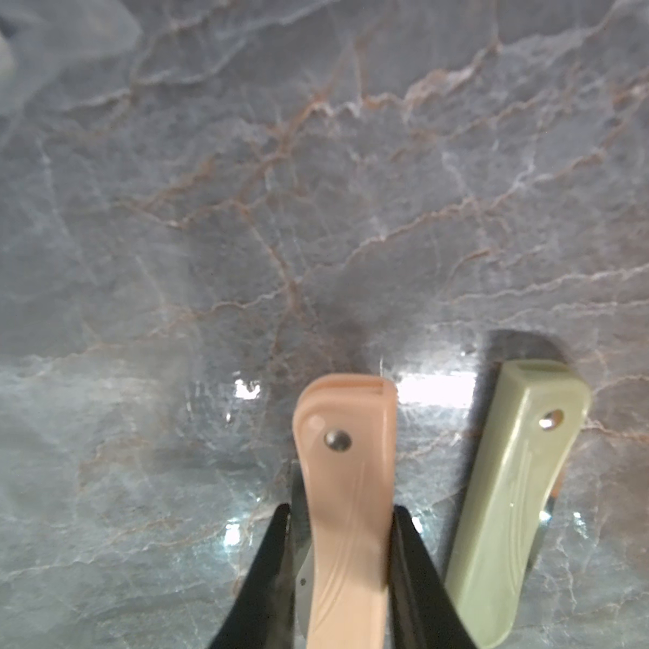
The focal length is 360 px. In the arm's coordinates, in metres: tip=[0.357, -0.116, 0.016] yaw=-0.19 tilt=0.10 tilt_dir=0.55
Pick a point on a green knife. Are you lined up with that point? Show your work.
Green knife: at (514, 477)
Where the gripper would land: (342, 527)
Offset right in the image ≈ 0.043 m
Offset up in the image ≈ 0.012 m
Image right, in the arm's axes = (cos(yaw), sin(yaw)) = (cos(-0.19), sin(-0.19)) = (0.982, -0.189)
Image up, in the arm's axes = (-sin(yaw), cos(yaw)) = (0.189, 0.982)
Move = offset right × image right + offset up × image up = 0.043 × (0.982, -0.189) + 0.012 × (0.189, 0.982) = (0.044, 0.004) m
New position = tip + move = (0.357, -0.116) + (0.044, 0.004) = (0.401, -0.112) m
Distance to move = √(0.044² + 0.004²) = 0.044 m
Lined up (within 0.02 m)? 0.044 ≥ 0.02, so no
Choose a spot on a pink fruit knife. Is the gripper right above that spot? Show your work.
Pink fruit knife: at (343, 448)
Where the gripper would land: (342, 527)
Offset right in the image ≈ -0.001 m
Offset up in the image ≈ 0.032 m
Image right, in the arm's axes = (cos(yaw), sin(yaw)) = (cos(-0.19), sin(-0.19)) = (0.982, -0.189)
Image up, in the arm's axes = (-sin(yaw), cos(yaw)) = (0.189, 0.982)
Move = offset right × image right + offset up × image up = -0.001 × (0.982, -0.189) + 0.032 × (0.189, 0.982) = (0.005, 0.032) m
New position = tip + move = (0.357, -0.116) + (0.005, 0.032) = (0.362, -0.084) m
Distance to move = √(0.005² + 0.032²) = 0.032 m
Lined up (within 0.02 m)? 0.032 ≥ 0.02, so no
